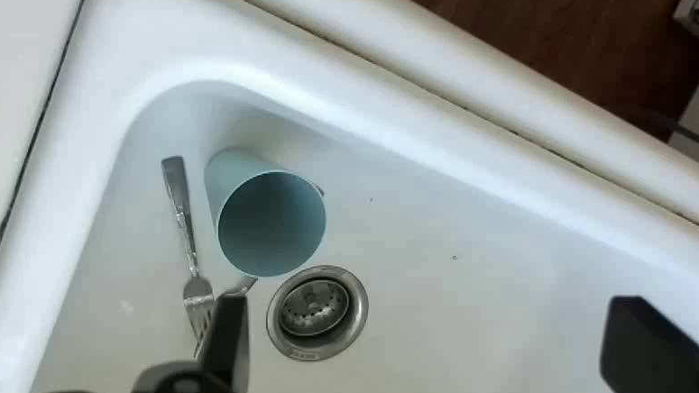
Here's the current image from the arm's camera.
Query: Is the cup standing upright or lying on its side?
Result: The cup is lying on its side.
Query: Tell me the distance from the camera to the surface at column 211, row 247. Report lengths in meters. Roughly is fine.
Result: Approximately 0.63 meters.
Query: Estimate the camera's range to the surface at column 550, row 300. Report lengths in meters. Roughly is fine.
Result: Approximately 0.81 meters.
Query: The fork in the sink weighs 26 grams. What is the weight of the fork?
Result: The fork weighs 26 grams.
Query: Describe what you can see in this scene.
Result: The view looks down into a white sink with a light blue cup, a metal fork and a round metal drain strainer in it. Dark gripper parts show at the lower edges of the picture. Beyond the sink's rim, a dark brown wooden surface is visible in the upper right.
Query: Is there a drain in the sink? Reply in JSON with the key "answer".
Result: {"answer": "yes"}
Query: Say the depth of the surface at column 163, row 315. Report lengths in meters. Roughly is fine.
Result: Approximately 0.63 meters.
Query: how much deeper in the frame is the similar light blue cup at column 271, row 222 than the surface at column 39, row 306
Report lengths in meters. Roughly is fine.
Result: Approximately 0.19 meters.
